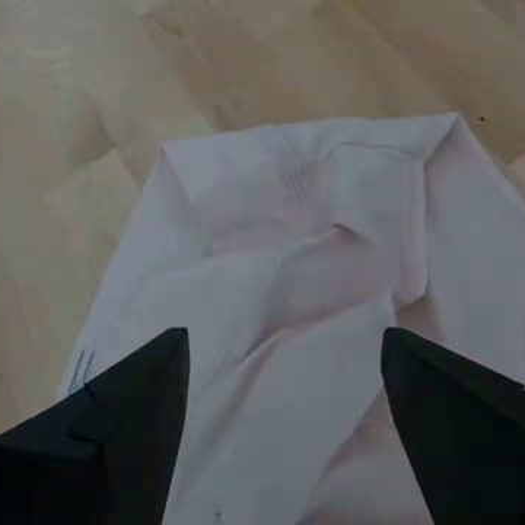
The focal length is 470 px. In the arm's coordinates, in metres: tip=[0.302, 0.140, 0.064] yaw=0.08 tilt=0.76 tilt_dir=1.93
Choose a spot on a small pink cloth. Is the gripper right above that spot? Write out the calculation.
Small pink cloth: at (328, 231)
Going straight down, the gripper lands at: (317, 379)
Offset right in the picture ≈ 0.008 m
Offset up in the picture ≈ 0.058 m
Picture right, in the arm's axes = (cos(yaw), sin(yaw)) = (cos(0.08), sin(0.08)) = (0.997, 0.080)
Picture up, in the arm's axes = (-sin(yaw), cos(yaw)) = (-0.080, 0.997)
Move = offset right × picture right + offset up × picture up = 0.008 × (0.997, 0.080) + 0.058 × (-0.080, 0.997) = (0.003, 0.058) m
New position = tip + move = (0.302, 0.140) + (0.003, 0.058) = (0.305, 0.198) m
Distance to move = √(0.003² + 0.058²) = 0.058 m
Lined up (within 0.02 m)? 0.058 ≥ 0.02, so no
